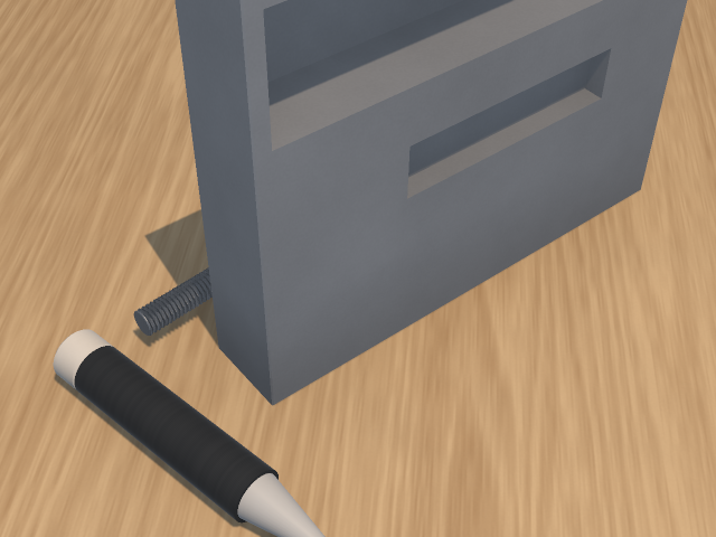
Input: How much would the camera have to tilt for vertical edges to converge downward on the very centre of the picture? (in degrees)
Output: 46
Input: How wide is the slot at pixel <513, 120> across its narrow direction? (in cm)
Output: 2
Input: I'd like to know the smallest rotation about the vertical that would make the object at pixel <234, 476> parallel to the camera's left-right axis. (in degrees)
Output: 41
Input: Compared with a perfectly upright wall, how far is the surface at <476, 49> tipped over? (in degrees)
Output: 90
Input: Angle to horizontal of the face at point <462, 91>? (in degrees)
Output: 90
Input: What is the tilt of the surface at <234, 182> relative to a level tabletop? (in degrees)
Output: 90
